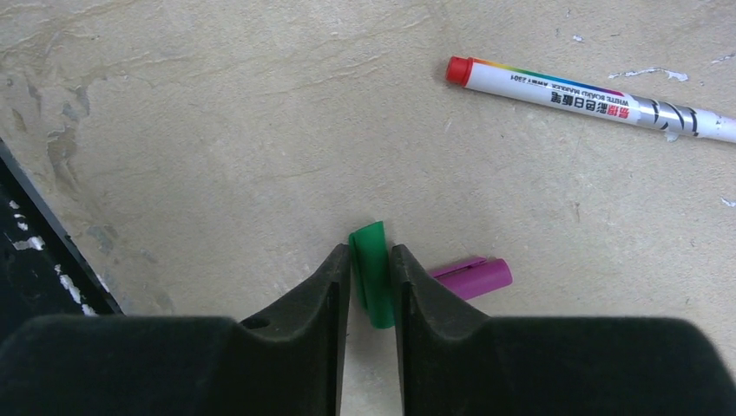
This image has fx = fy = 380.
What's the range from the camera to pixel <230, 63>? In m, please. 0.144 meters
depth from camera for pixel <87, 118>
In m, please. 0.147 meters
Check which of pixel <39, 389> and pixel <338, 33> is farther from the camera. pixel <338, 33>
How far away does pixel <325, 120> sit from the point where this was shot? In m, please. 0.146 meters
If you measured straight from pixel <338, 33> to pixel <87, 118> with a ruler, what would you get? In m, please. 0.105 meters
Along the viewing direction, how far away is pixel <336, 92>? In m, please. 0.145 meters
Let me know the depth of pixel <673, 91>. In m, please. 0.143 meters
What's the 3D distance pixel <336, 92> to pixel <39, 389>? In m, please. 0.130 meters
